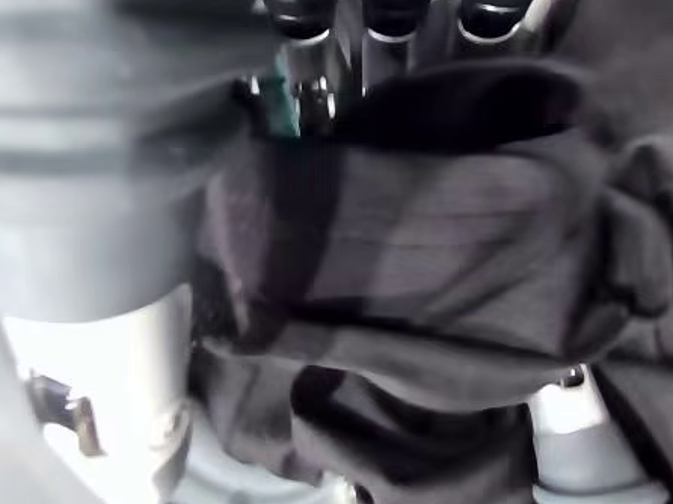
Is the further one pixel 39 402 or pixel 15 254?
pixel 39 402

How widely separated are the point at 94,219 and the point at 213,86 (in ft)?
0.082

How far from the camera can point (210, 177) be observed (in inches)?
2.86

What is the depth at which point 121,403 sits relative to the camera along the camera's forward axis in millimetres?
91

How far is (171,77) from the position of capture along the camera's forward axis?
6.1 centimetres

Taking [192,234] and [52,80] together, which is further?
[192,234]

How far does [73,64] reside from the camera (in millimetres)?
53

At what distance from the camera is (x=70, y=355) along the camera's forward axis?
0.274 ft

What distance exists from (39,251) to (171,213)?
19mm

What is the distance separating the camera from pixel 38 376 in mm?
87

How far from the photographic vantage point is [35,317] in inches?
3.06

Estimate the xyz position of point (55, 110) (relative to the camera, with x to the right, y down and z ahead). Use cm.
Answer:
(-3.3, -1.6, 5.6)

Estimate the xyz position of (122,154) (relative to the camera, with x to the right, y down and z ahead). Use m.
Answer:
(-0.028, -0.013, 0.063)

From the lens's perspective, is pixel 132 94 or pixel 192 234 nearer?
pixel 132 94

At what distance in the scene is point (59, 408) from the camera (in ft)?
0.297

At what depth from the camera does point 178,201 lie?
7.2 cm

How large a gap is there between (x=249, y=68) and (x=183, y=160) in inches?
0.64

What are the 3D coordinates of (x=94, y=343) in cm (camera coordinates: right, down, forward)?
(-4.2, 1.6, 8.3)
